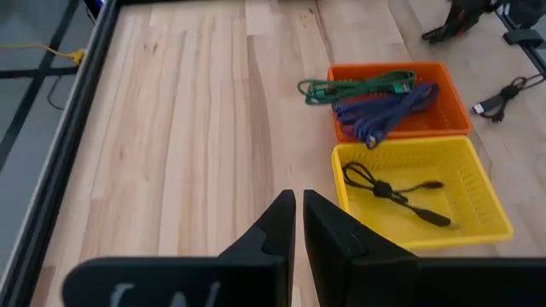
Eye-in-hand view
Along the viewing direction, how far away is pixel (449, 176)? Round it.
About 33 centimetres
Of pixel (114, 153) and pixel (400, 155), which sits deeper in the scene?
Pixel (114, 153)
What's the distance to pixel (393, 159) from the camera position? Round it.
About 33 centimetres
